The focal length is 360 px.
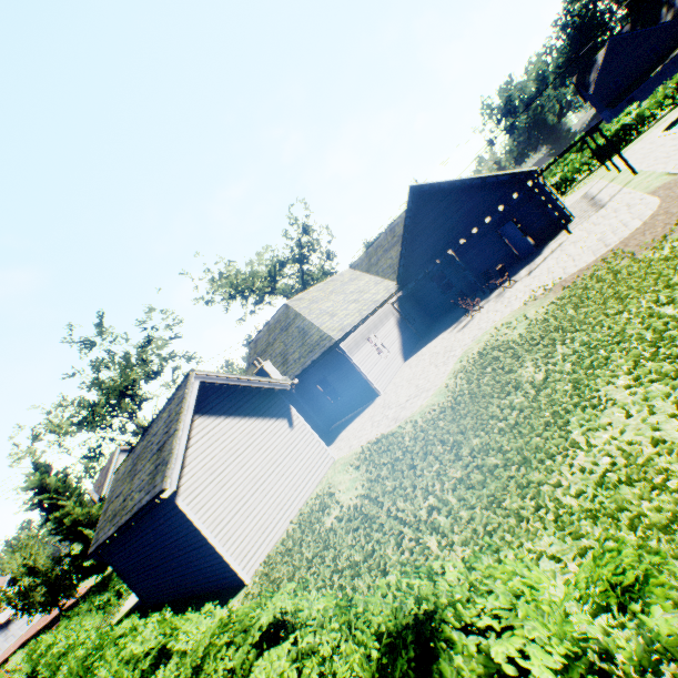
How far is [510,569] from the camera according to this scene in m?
2.00

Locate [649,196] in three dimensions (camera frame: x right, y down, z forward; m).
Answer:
(11.20, -5.12, 12.91)

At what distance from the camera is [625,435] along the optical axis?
465cm

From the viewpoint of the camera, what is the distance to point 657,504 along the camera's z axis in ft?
11.7

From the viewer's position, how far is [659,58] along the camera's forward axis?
171ft

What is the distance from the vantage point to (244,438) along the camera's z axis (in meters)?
11.8

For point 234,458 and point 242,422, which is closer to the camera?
point 234,458

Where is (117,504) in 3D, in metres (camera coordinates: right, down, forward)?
(-8.93, 6.65, 14.16)

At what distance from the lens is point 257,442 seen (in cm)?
1203

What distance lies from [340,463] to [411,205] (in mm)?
16882

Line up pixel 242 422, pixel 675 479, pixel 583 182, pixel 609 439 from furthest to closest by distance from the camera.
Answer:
pixel 583 182 > pixel 242 422 > pixel 609 439 > pixel 675 479

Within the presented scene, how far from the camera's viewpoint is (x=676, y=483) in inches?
142

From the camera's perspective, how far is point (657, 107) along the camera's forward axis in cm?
2908

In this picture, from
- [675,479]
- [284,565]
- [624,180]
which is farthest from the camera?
[624,180]

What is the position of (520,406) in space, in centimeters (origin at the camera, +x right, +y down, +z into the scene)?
(358, 134, 699)

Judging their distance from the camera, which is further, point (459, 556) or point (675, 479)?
point (459, 556)

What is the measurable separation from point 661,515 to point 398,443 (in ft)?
23.2

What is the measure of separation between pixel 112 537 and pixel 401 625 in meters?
14.0

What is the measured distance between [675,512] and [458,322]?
52.2 feet

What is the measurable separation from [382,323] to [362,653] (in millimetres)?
19186

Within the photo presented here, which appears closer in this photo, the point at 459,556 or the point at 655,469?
the point at 655,469

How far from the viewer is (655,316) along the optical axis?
627 cm

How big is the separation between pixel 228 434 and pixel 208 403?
1.22 meters
